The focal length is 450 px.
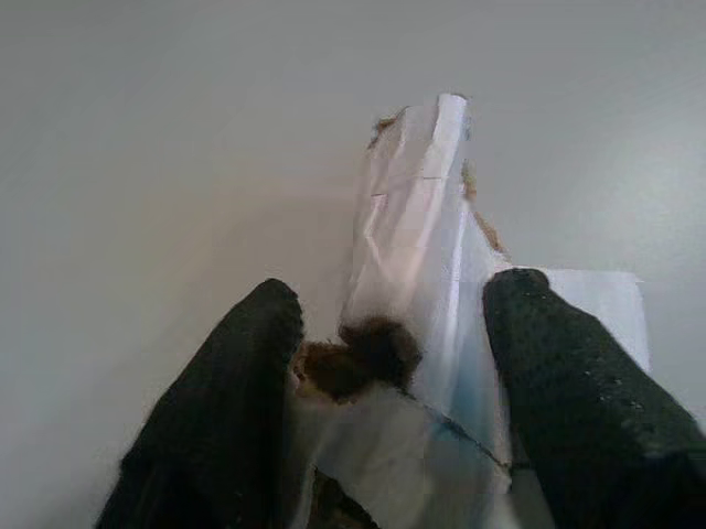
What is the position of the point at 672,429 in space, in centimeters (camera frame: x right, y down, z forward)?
(3.9, 2.1, 5.6)

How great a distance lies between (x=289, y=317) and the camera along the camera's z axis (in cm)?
8.8

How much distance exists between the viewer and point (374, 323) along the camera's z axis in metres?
0.079

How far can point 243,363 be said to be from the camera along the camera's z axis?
0.072 m

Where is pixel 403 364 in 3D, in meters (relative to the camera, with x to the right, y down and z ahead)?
(0.008, 0.017, 0.077)

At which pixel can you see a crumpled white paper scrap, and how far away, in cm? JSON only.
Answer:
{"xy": [414, 241], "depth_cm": 8.2}

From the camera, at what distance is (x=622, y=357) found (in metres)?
0.066

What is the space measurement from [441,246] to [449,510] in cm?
4.5

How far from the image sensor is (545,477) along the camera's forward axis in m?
0.066

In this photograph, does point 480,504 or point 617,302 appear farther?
point 617,302

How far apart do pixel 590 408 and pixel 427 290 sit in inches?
1.21

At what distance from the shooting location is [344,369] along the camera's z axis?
82 mm

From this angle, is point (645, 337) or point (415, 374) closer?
point (415, 374)

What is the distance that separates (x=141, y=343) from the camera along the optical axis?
11.5 cm

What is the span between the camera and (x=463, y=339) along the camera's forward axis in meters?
0.082

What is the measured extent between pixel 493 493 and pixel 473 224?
53mm
